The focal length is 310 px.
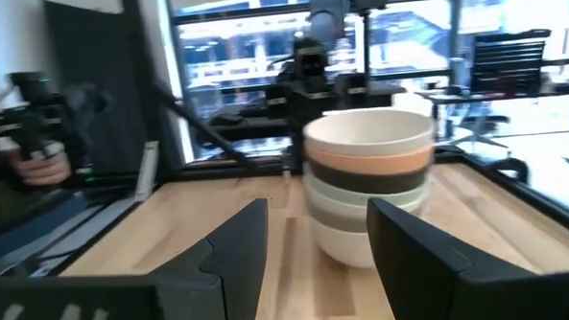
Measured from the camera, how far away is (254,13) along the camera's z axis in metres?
3.513

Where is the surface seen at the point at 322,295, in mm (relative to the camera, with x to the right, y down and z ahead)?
(46, 162, 371)

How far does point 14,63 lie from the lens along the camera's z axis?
247.1 cm

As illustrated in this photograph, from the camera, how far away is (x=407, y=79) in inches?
142.89

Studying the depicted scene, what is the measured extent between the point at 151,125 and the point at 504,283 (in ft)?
2.694

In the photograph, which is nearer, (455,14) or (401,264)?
(401,264)

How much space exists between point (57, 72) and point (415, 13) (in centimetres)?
371.1

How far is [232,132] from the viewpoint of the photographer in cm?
116.7

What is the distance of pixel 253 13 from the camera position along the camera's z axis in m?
3.515

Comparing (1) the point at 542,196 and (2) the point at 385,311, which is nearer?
(2) the point at 385,311

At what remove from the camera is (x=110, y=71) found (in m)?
3.122

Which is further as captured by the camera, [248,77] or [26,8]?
[248,77]

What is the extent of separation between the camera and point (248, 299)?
0.079 meters

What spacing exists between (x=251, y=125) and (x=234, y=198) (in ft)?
1.781

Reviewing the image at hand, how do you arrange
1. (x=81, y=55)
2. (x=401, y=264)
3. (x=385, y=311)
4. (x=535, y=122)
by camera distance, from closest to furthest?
(x=401, y=264) < (x=385, y=311) < (x=81, y=55) < (x=535, y=122)

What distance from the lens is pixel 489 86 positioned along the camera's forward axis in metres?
2.269

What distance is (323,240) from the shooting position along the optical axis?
1.191 ft

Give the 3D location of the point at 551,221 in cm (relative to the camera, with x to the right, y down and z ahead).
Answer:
(40.9, 9.5, 46.4)

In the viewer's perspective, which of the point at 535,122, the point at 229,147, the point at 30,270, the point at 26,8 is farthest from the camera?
the point at 535,122

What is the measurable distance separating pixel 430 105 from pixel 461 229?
2.428 m

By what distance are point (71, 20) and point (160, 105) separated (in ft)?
9.598

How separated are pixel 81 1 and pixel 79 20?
24.6 cm

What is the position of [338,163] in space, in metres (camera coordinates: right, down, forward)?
(0.053, 0.003, 0.306)
